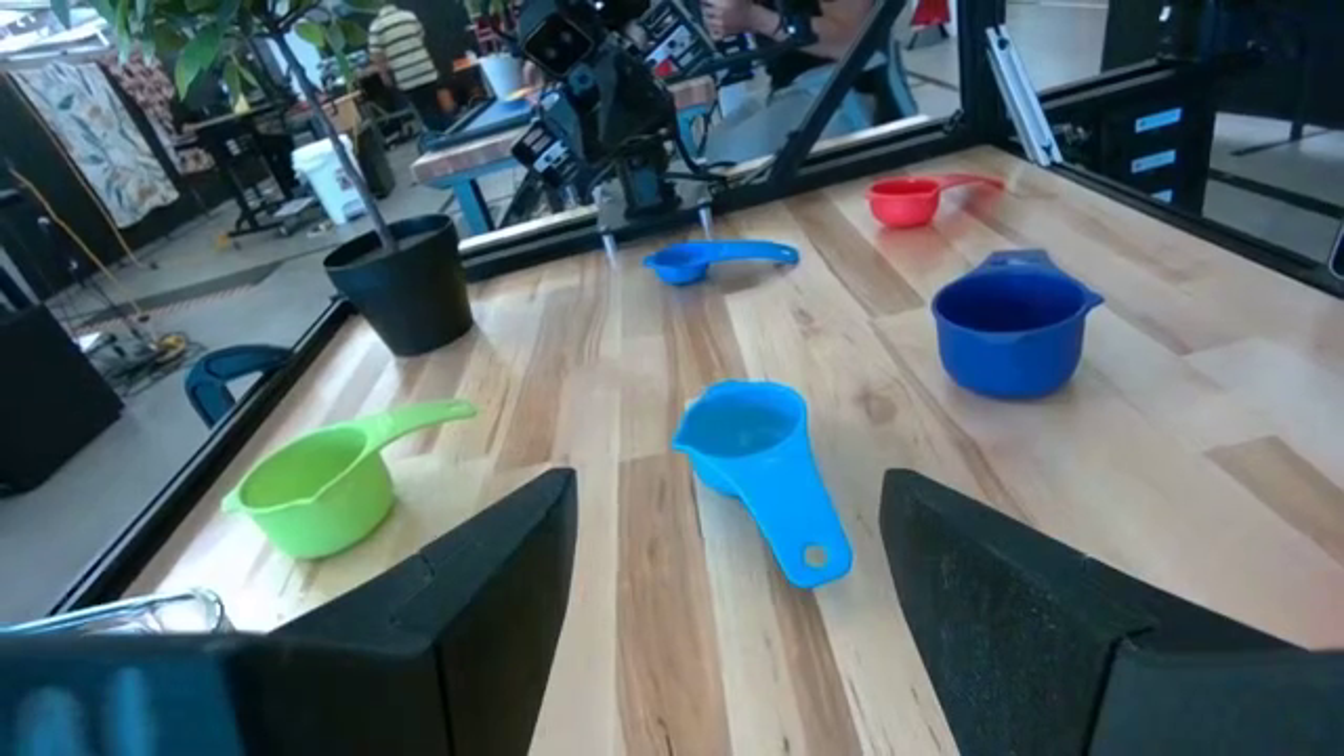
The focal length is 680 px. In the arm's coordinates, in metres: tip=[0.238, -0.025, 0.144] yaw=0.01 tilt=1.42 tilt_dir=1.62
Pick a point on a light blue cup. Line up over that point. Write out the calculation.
Light blue cup: at (767, 479)
Where the gripper would land: below the image
Offset right in the image ~ -0.002 m
Offset up in the image ~ 0.163 m
Image right, in the arm's axes = (cos(yaw), sin(yaw)) = (cos(0.01), sin(0.01)) = (1.000, 0.010)
Image up, in the arm's axes = (-sin(yaw), cos(yaw)) = (-0.010, 1.000)
Move = offset right * image right + offset up * image up = -0.002 * (1.000, 0.010) + 0.163 * (-0.010, 1.000) = (-0.004, 0.163) m
Goal = tip + move = (0.238, -0.025) + (-0.004, 0.163) = (0.234, 0.138) m
Length of the move = sqrt((-0.004)**2 + 0.163**2) = 0.163 m
Lined up before the move (within 0.02 m)? 0.163 >= 0.02, so no
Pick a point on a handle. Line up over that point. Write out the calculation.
Handle: at (400, 421)
Where the gripper would land: below the image
Offset right in the image ~ -0.212 m
Offset up in the image ~ 0.264 m
Image right, in the arm's axes = (cos(yaw), sin(yaw)) = (cos(0.01), sin(0.01)) = (1.000, 0.010)
Image up, in the arm's axes = (-sin(yaw), cos(yaw)) = (-0.010, 1.000)
Move = offset right * image right + offset up * image up = -0.212 * (1.000, 0.010) + 0.264 * (-0.010, 1.000) = (-0.215, 0.262) m
Goal = tip + move = (0.238, -0.025) + (-0.215, 0.262) = (0.023, 0.237) m
Length of the move = sqrt((-0.215)**2 + 0.262**2) = 0.339 m
Lined up before the move (within 0.02 m)? 0.339 >= 0.02, so no
